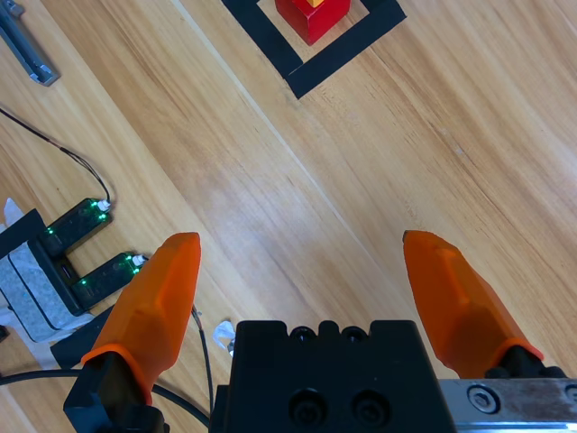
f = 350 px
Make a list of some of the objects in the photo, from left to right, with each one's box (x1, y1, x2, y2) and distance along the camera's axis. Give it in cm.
- black tape: [0, 209, 46, 259], 29.3 cm
- black electronic device: [28, 237, 86, 316], 27.6 cm
- black electronic device: [39, 198, 112, 258], 27.6 cm
- black tape: [50, 307, 113, 369], 29.2 cm
- black electronic device: [70, 253, 140, 310], 27.6 cm
- black tape: [223, 0, 406, 98], 26.6 cm

